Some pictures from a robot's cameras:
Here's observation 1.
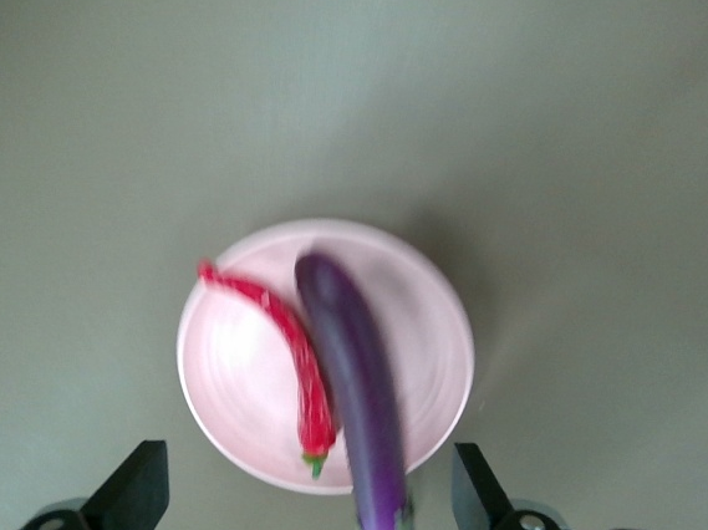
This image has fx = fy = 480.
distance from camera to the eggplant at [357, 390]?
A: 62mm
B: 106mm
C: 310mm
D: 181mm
C
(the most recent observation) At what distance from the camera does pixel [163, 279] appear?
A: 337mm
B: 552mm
A
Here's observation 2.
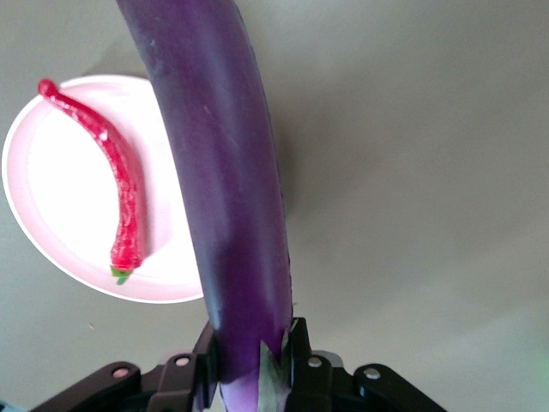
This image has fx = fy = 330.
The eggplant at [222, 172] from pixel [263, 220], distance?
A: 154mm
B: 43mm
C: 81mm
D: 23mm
D
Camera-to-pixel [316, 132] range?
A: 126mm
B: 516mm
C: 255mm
C
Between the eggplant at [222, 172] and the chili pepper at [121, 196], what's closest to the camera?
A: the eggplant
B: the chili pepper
A
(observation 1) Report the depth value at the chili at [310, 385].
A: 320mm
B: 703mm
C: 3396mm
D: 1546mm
A
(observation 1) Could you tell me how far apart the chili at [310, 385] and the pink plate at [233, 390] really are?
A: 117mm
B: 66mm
B
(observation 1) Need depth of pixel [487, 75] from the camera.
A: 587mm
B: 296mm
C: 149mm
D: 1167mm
B
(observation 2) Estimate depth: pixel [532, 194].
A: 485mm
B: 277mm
B
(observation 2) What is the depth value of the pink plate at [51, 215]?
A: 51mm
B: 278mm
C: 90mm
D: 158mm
B
